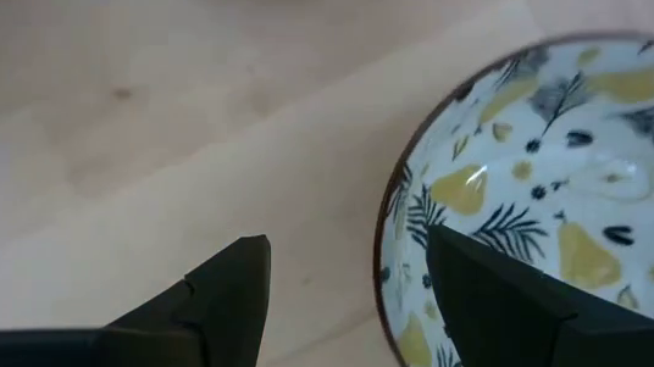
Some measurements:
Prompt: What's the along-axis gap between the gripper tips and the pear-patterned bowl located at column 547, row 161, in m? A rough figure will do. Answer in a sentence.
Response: Counting only the direction the gripper points, the pear-patterned bowl located at column 547, row 161 is ahead of the jaw tips by 0.04 metres.

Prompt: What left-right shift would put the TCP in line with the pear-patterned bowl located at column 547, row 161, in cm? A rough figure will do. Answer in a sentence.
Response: Centering the tool tip on the pear-patterned bowl located at column 547, row 161 calls for a sideways translation of 8 centimetres right.

